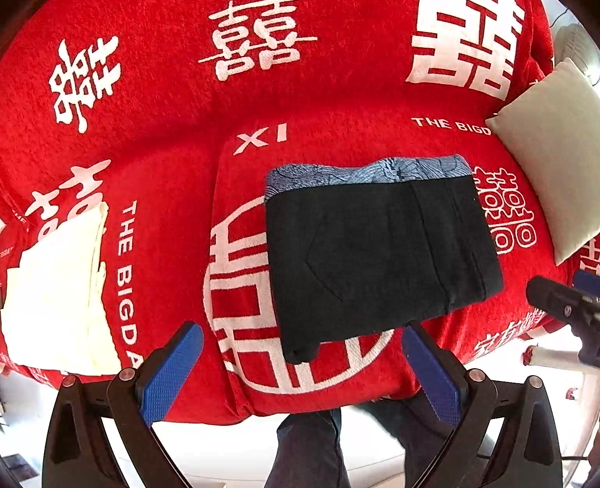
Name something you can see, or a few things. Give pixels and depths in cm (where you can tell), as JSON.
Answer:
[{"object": "black pants", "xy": [377, 257], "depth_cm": 24.7}, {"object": "folded cream cloth", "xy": [62, 292]}, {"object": "beige cushion", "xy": [553, 151]}, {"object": "blue patterned lining strip", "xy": [370, 171], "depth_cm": 26.8}, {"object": "red blanket", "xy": [175, 151], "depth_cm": 42.0}]

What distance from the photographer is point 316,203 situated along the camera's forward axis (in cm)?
25.9

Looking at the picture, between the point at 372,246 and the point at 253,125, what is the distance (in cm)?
33.9

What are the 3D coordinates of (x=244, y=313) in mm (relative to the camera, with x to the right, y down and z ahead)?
(-76, 94, 314)

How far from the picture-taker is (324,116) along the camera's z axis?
16.40 inches

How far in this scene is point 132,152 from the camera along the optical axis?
39.7 cm

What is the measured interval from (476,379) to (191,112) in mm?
497

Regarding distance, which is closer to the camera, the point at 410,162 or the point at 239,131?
the point at 410,162

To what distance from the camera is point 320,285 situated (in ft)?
0.779

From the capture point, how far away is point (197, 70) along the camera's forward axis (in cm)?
29.7

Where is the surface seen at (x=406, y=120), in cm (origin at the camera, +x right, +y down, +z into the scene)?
(21.2, -25.1, 40.6)

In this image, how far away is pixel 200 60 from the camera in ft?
0.938

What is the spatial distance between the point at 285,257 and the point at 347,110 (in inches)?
13.44

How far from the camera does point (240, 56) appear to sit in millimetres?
294

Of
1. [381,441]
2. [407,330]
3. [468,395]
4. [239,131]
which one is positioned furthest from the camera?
[381,441]

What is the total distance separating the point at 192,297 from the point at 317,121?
1.234ft

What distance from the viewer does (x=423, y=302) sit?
0.750ft

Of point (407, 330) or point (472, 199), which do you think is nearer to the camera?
point (407, 330)
